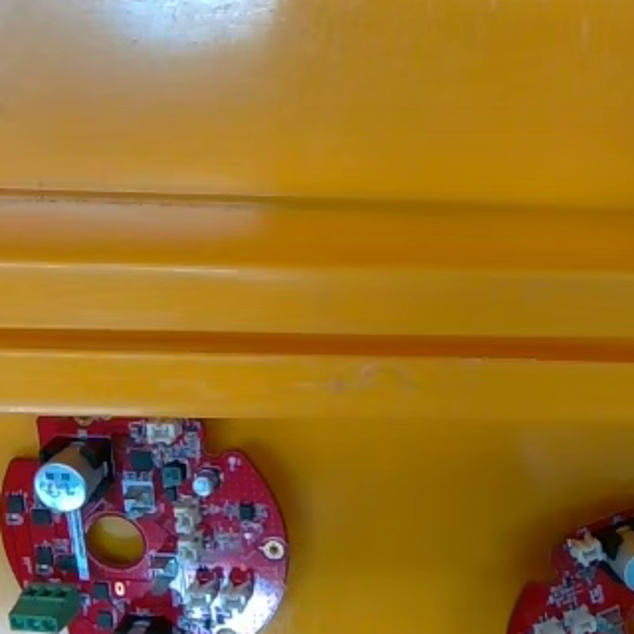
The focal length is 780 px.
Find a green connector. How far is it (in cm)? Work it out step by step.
Pixel: (38, 609)
Edge pixels: (44, 585), (44, 631)
Apparent size = 631 - 585 = 46 px
Actual size ≈ 1.4 cm
Depth = focal length × actual size / apparent size = 780 × 1.4 / 46 = 23.7 cm
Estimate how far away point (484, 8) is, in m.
0.211
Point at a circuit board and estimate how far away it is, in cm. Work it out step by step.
Pixel: (228, 555)
Edge pixels: (3, 533), (288, 545)
Apparent size = √((288 - 3)² + (545 - 533)²) = 285 px
Actual size ≈ 9.0 cm
Depth = focal length × actual size / apparent size = 780 × 9.0 / 285 = 24.6 cm
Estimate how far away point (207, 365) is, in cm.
16.7
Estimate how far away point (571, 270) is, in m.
0.168
